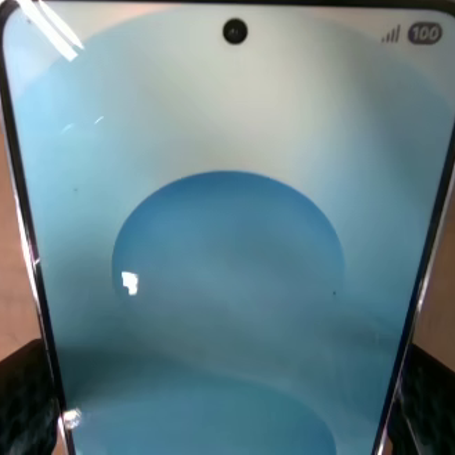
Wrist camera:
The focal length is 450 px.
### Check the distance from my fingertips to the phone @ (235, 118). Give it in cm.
Around 5.6 cm

